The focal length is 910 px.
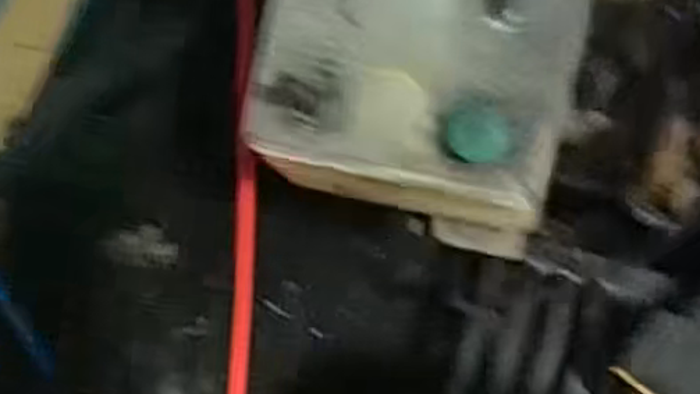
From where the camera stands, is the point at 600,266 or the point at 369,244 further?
the point at 369,244

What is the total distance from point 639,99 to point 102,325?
2.959 ft

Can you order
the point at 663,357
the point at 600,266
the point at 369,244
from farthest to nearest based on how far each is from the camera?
the point at 369,244 → the point at 600,266 → the point at 663,357

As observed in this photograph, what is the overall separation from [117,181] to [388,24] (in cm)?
92.0

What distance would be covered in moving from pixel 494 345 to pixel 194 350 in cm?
52.4

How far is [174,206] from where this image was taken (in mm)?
1510

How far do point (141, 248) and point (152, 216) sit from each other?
0.057 meters

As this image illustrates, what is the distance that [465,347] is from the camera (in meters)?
1.145

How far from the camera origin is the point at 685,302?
103.8cm

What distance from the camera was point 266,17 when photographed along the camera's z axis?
27.66 inches

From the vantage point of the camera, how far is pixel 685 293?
40.79 inches

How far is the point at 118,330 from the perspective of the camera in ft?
4.833

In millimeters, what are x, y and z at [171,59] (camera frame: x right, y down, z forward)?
(-290, -223, 1495)

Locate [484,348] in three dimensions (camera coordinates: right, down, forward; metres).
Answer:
(0.172, 0.193, 1.140)

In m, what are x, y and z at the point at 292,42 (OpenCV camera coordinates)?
(-0.043, -0.116, 0.694)

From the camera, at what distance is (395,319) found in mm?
1401

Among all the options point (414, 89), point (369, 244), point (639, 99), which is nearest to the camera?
point (414, 89)

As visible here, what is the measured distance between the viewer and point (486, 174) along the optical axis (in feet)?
2.179

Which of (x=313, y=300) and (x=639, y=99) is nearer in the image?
(x=639, y=99)

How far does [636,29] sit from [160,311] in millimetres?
850

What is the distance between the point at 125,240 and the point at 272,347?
313 millimetres

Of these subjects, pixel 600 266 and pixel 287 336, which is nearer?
pixel 600 266

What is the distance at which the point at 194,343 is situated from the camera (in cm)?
143.6
